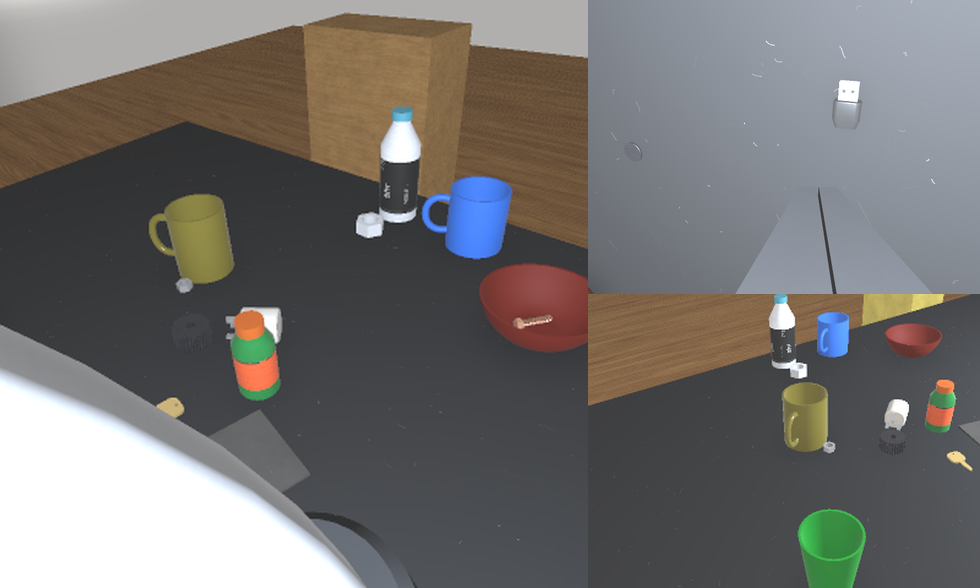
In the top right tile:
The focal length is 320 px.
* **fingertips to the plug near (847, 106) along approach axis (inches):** 4
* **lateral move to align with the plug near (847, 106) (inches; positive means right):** 1
